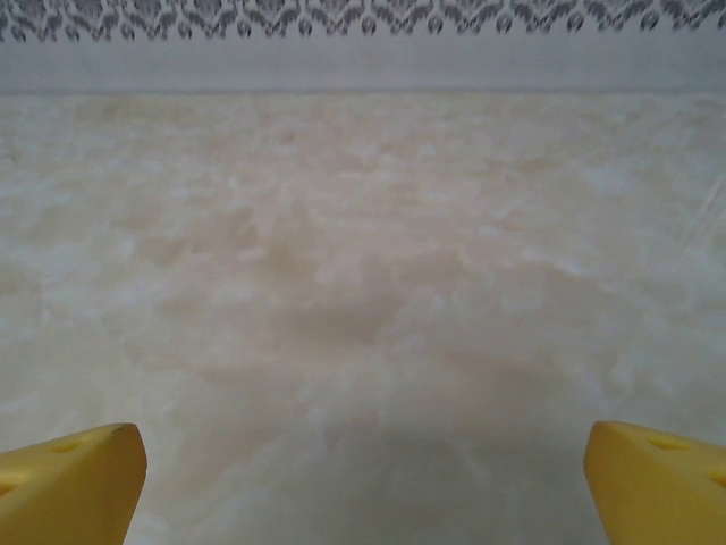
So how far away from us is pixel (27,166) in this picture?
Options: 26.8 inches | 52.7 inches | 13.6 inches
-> 13.6 inches
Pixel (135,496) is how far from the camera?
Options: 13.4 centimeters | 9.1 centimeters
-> 9.1 centimeters
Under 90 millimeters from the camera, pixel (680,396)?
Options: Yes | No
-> No
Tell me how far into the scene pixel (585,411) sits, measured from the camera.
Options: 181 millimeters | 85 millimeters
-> 181 millimeters
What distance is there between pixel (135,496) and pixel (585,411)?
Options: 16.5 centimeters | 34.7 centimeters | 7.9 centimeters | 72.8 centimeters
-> 16.5 centimeters
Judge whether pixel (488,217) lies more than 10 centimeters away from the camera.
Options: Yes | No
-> Yes
